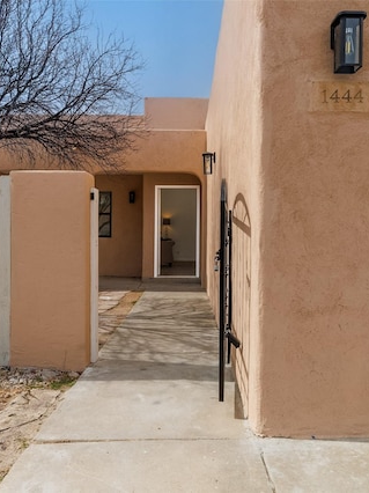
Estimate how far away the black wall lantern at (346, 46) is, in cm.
269.5
